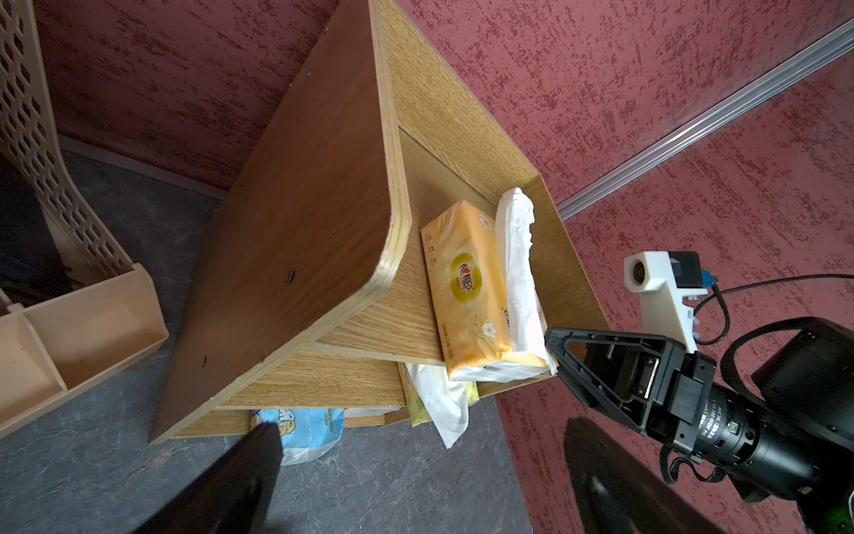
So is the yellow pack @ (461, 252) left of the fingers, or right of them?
right
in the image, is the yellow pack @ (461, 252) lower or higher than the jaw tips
higher
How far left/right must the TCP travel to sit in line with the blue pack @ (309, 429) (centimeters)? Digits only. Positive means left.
+14.5
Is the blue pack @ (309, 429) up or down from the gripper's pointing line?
down
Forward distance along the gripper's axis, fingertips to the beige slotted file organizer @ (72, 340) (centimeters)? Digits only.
17.1
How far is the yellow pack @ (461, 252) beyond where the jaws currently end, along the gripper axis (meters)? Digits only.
0.152
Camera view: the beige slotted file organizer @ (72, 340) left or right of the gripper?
left
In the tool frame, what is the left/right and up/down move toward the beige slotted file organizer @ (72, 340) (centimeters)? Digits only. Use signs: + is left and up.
[+35.0, -10.8]
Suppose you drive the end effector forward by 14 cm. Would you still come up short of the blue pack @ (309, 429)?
yes
